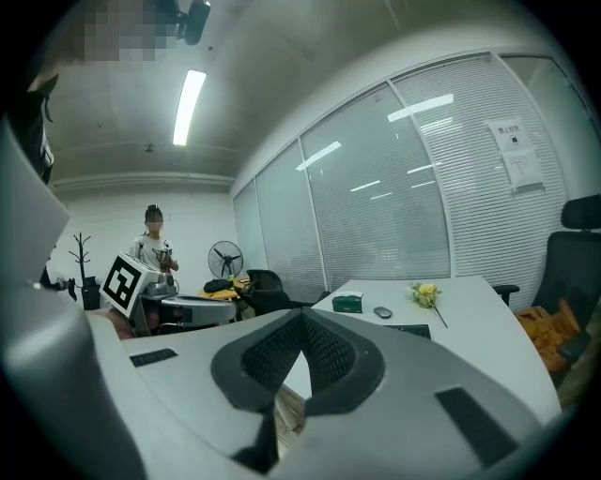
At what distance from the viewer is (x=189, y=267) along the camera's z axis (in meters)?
2.33

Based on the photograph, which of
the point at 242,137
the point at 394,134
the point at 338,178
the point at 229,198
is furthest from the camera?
the point at 229,198

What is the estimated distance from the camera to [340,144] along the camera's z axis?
3.794 ft

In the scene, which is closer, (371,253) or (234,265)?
(371,253)

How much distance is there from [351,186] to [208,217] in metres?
2.92

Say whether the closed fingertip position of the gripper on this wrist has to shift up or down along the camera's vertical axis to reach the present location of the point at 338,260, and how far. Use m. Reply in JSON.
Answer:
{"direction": "down", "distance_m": 0.151}

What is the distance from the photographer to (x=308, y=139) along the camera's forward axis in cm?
141.3

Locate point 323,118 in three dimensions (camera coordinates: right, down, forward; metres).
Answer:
(0.240, -1.287, 1.237)

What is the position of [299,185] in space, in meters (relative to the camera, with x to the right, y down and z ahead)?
(-0.022, -0.628, 1.593)

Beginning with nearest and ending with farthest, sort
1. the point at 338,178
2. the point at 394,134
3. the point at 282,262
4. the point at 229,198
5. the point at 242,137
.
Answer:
the point at 394,134, the point at 338,178, the point at 282,262, the point at 242,137, the point at 229,198

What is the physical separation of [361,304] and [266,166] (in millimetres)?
2186

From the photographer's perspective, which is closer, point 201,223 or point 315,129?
point 315,129

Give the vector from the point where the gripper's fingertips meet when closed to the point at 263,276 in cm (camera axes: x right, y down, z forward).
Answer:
(-26.3, 21.6, 87.9)

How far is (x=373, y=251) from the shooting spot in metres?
1.07

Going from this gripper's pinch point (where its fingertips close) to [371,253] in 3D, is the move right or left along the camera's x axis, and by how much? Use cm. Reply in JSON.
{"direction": "right", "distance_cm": 58.2}

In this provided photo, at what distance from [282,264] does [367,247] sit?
120.3 centimetres

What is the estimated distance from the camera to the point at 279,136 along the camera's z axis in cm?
177.3

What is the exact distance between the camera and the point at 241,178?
268.7 centimetres

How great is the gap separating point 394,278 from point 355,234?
0.48m

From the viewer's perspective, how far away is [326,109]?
1189 millimetres

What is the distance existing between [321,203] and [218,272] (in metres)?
2.41

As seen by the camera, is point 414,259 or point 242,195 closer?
point 414,259

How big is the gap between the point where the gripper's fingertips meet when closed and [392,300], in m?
0.81

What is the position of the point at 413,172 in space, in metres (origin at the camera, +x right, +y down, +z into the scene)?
(0.786, -0.461, 0.784)

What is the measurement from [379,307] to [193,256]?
3.12 metres

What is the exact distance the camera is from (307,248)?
5.215ft

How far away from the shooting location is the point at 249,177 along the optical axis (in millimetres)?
2435
